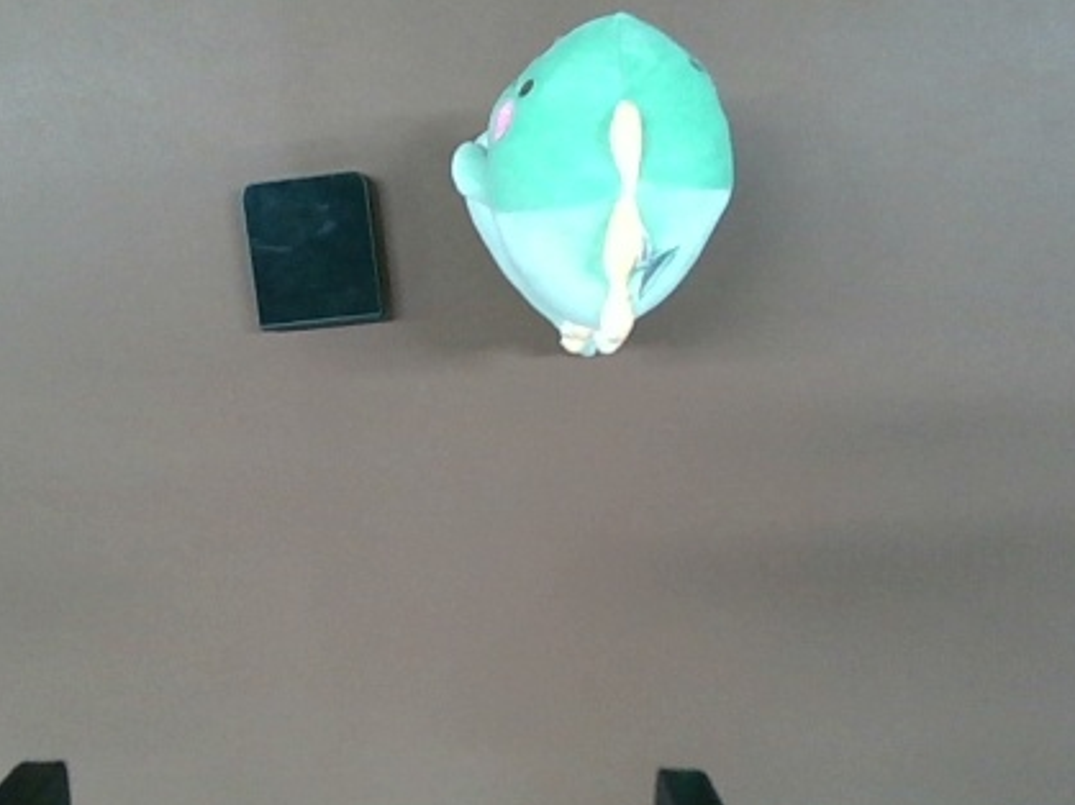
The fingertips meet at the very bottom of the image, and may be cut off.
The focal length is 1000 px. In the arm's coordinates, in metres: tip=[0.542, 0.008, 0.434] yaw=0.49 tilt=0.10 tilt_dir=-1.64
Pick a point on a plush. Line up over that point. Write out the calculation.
Plush: pixel (593, 183)
Going straight down, the gripper lands at: (450, 386)
Error right in the image: about 0.062 m
Error up in the image: about 0.108 m
Image right, in the arm's axes = (cos(yaw), sin(yaw)) = (cos(0.49), sin(0.49)) = (0.882, 0.471)
Image up, in the arm's axes = (-sin(yaw), cos(yaw)) = (-0.471, 0.882)
Move = error right * image right + error up * image up = 0.062 * (0.882, 0.471) + 0.108 * (-0.471, 0.882) = (0.004, 0.124) m
New position = tip + move = (0.542, 0.008) + (0.004, 0.124) = (0.546, 0.132) m
Distance to move = sqrt(0.004^2 + 0.124^2) = 0.124 m
Lined up to begin with (within 0.02 m)? 0.124 >= 0.02, so no
